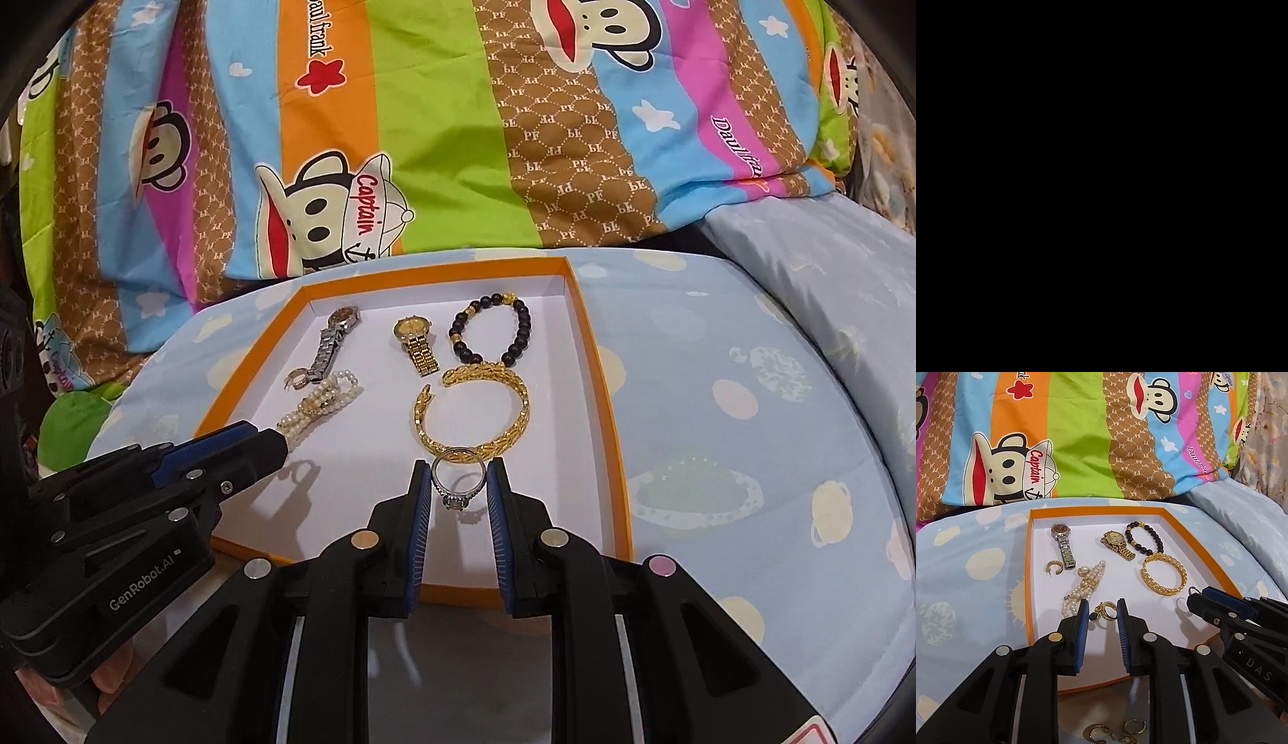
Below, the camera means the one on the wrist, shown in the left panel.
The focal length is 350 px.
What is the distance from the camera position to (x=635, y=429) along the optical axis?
154 millimetres

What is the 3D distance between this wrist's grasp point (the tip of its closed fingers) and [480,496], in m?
0.021

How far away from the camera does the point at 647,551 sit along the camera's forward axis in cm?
11.3

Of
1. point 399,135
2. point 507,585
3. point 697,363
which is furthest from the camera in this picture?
point 399,135

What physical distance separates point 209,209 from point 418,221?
1.198 feet

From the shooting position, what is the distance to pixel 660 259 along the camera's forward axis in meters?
0.264

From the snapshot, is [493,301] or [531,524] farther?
[493,301]

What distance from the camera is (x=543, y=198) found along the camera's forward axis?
33.7 centimetres

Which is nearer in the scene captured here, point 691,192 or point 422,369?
point 422,369

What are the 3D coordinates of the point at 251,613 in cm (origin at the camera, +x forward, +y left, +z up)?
(5.0, 4.1, -4.5)

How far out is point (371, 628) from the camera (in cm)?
10.8

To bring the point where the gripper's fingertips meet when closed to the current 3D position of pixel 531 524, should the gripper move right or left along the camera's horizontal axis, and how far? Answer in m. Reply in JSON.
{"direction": "right", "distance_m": 0.017}

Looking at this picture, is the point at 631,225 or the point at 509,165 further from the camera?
the point at 509,165

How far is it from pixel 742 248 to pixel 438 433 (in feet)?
1.014

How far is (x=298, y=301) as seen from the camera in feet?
0.834

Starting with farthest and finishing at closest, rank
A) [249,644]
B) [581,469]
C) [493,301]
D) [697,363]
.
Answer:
[493,301], [697,363], [581,469], [249,644]

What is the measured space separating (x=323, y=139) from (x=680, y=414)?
18.26 inches

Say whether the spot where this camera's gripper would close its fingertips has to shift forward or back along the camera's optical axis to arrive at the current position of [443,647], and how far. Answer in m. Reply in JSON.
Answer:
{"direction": "back", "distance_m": 0.028}

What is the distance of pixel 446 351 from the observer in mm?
215

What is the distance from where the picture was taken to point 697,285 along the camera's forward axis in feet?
0.760

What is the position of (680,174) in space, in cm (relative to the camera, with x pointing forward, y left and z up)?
(27.7, -23.8, 22.6)

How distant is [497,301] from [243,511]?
20.6 cm

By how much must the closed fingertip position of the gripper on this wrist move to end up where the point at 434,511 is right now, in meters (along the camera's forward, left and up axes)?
(0.014, 0.012, -0.017)

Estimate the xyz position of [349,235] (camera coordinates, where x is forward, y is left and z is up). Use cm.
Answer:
(37.1, 12.8, 17.3)

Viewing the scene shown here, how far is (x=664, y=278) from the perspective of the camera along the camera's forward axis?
24.1cm

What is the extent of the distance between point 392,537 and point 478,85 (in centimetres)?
45.6
